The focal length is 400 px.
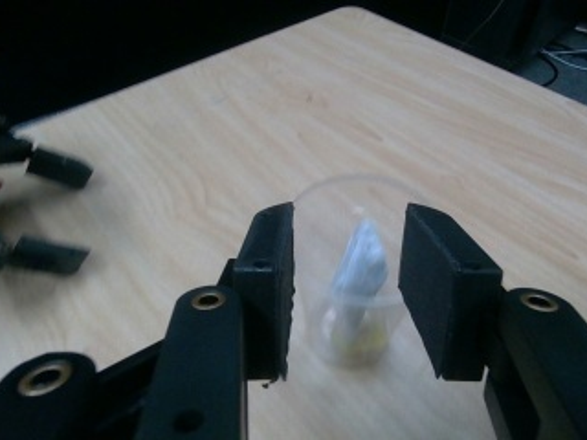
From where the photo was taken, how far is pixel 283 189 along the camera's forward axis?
1.049 feet

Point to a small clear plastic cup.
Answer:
[353, 283]

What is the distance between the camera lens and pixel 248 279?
0.240 ft

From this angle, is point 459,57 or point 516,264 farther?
point 459,57

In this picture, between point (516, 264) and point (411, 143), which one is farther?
point (411, 143)

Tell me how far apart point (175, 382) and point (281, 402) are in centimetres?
17.9

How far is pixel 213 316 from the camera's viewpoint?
6.5cm

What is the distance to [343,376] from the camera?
0.726 ft

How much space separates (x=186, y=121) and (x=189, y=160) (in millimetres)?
58

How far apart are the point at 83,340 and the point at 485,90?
41.7 centimetres

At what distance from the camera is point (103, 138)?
0.369 m

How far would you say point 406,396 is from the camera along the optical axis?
0.697ft

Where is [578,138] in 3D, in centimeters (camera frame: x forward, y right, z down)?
(35.0, 26.0, -7.5)

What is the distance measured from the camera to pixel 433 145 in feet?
1.147

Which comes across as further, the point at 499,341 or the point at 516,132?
the point at 516,132

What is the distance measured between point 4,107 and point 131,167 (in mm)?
1160

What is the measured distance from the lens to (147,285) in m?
0.265

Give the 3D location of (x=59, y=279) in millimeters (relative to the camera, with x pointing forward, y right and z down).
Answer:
(270, -155, 40)
